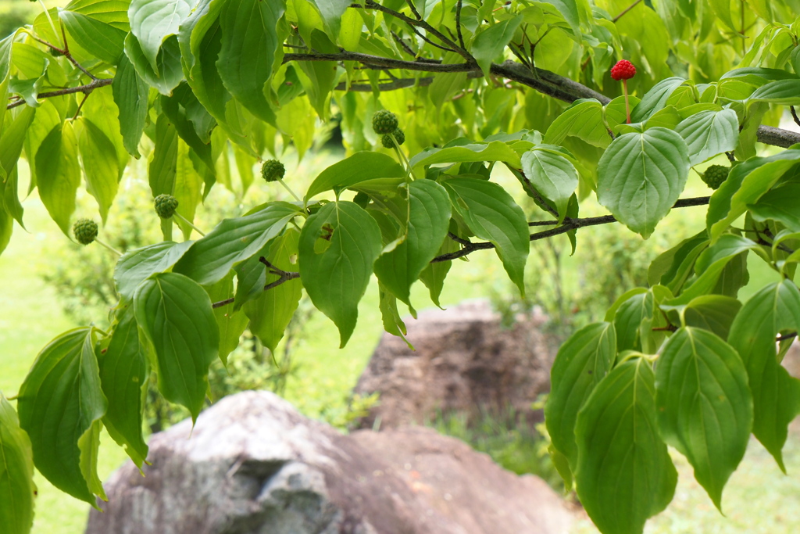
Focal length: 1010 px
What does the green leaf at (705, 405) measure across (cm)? 4.8 cm
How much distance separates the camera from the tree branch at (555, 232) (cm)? The tree branch at (555, 232) sits about 67.8 cm away.
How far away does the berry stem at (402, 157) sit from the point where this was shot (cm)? 68.3 cm from the camera.
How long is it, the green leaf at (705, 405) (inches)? About 3.7 in, I think.
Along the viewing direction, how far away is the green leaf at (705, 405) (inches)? Close to 20.4 in.
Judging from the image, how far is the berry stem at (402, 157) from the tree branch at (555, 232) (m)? Straight line: 0.114 m.
